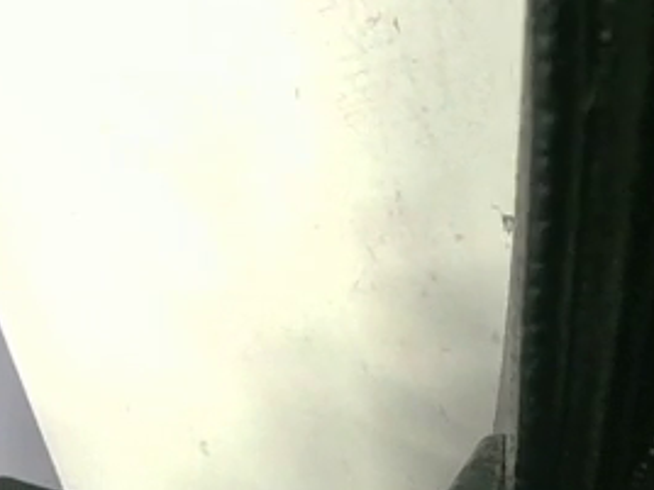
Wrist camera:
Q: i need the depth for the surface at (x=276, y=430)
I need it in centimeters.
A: Roughly 38.1 cm from the viewpoint.
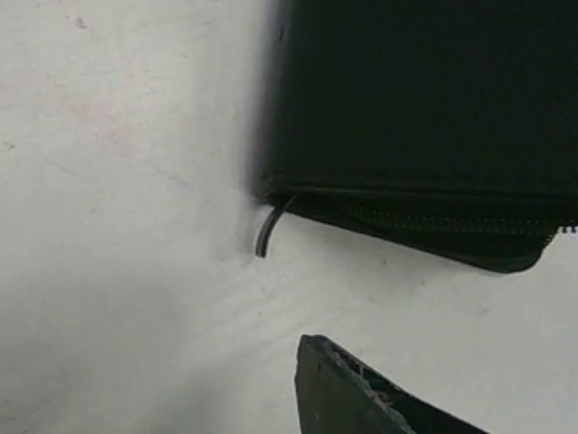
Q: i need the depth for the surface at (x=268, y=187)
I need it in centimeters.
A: Roughly 19.9 cm from the viewpoint.
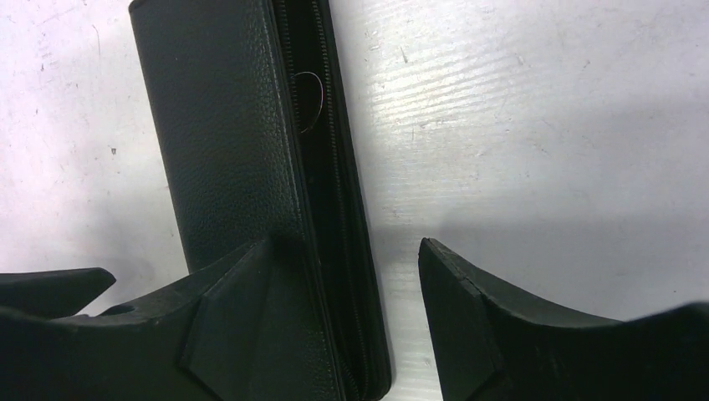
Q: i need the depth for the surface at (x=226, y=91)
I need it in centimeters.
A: Roughly 15.6 cm from the viewpoint.
